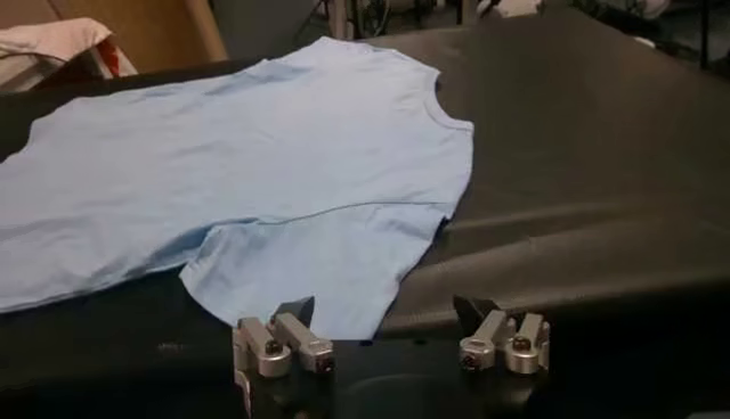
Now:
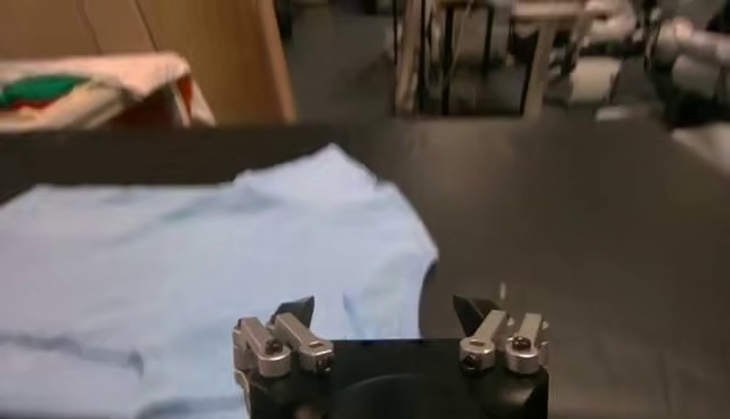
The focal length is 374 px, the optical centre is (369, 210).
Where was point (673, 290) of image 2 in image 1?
[606, 126]
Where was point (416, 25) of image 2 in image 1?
out of view
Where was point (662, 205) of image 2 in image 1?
[591, 71]
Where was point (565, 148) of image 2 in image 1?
[503, 42]
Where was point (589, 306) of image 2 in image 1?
[540, 148]
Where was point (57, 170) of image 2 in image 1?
out of view
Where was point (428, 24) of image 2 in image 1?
out of view
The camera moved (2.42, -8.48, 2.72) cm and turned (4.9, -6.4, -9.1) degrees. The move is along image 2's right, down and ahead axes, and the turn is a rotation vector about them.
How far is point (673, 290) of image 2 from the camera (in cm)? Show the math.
Same point in image 1: (606, 126)
Lens distortion: small
With the camera's turn undone = (606, 126) rotated by (-4.9, 6.4, 9.1) degrees = (675, 198)
Shift in y = 198 - 290 = -92 px
Pixels from centre = 198 - 210 = -12 px
Depth = (focal length · move down - pixels from centre · move ahead) / shift = (374 · (-8.48) - (-12) · 2.72) / (-92) = (-3171.52 - (-32.64)) / (-92) = -3138.88 / (-92) = 34.1 cm
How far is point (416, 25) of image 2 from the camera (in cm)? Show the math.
Same point in image 1: out of view, so can't triangulate
Estimated depth ≈ 233.8 cm
